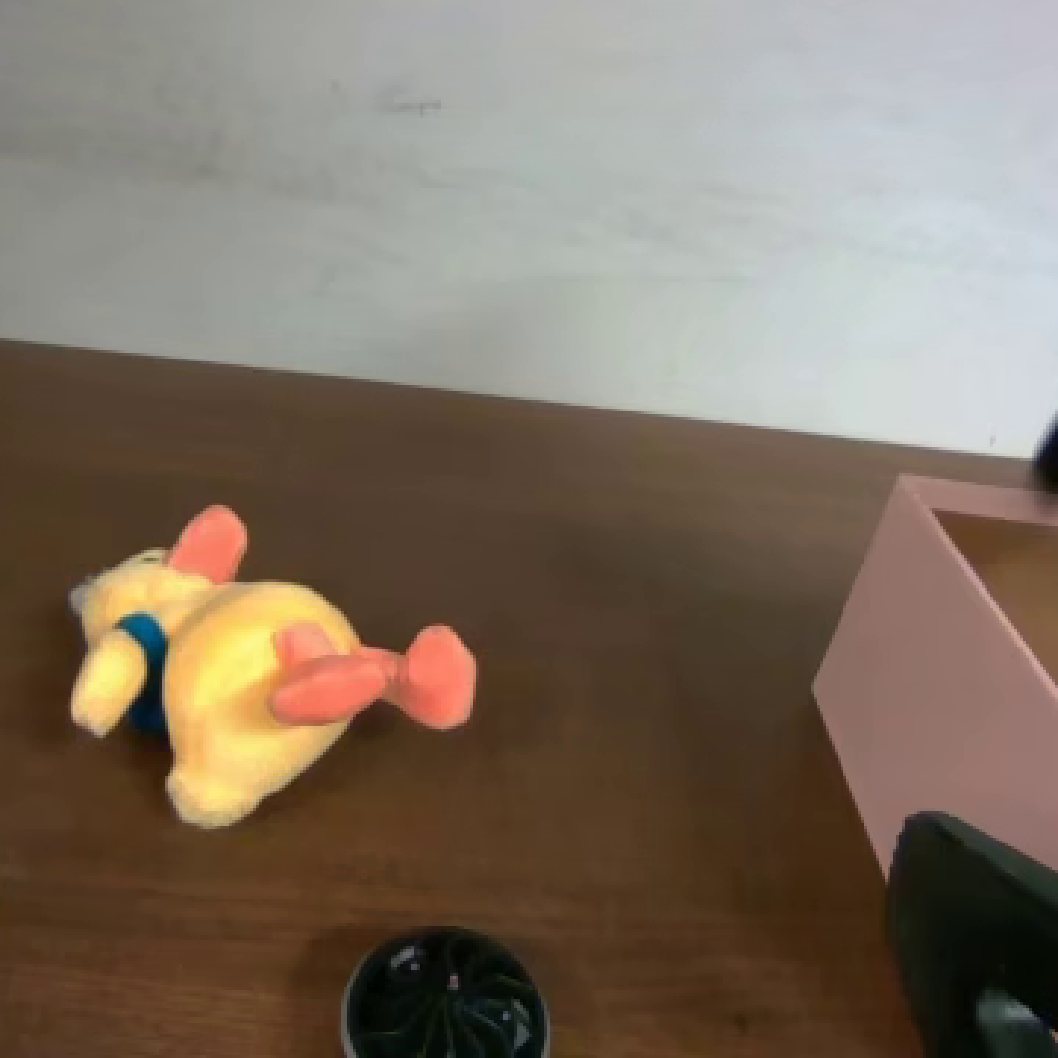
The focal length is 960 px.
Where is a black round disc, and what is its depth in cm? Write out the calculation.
Position in the image: (445, 1000)
Edge pixels: (345, 991), (536, 991)
Span in the image = 536 − 345 = 191 px
Physical span ≈ 4.9 cm
Distance = focal length × physical span ÷ span in the image = 960 × 4.9 ÷ 191 = 24.6 cm
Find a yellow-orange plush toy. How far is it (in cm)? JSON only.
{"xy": [236, 665], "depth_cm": 29.5}
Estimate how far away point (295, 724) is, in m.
0.281
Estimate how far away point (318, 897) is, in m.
0.287
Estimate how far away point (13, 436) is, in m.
0.509
